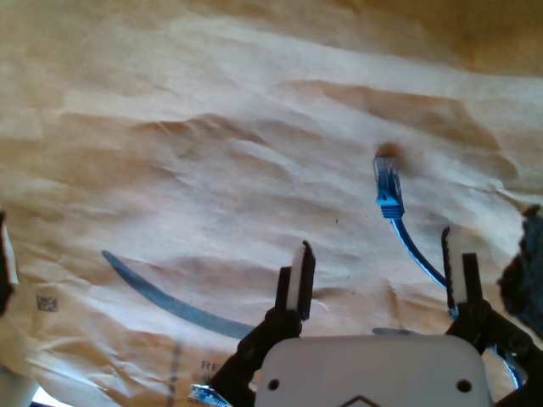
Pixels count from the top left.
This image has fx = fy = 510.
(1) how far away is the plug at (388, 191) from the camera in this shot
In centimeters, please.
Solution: ~28.2 cm
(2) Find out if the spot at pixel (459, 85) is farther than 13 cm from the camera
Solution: yes
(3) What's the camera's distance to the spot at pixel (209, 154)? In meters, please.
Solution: ~0.308 m
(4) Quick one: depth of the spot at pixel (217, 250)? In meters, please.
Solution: ~0.375 m
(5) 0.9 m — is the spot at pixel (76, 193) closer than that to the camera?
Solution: yes
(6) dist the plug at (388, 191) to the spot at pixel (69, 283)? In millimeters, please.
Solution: ~292 mm
